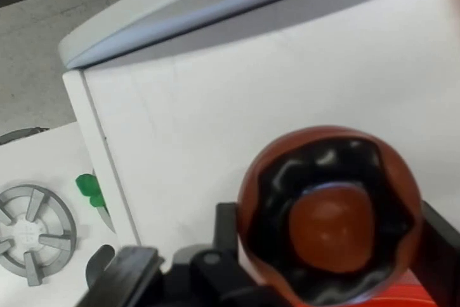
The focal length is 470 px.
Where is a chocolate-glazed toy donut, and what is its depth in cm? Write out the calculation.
Position in the image: (328, 199)
Edges: (237, 218), (421, 214)
Span in the image = √((421 − 237)² + (218 − 214)²) = 184 px
True span ≈ 5.7 cm
Distance = focal length × true span ÷ span in the image = 470 × 5.7 ÷ 184 = 14.6 cm
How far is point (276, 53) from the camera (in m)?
0.197
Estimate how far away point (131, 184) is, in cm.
22.0
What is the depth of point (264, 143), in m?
0.206
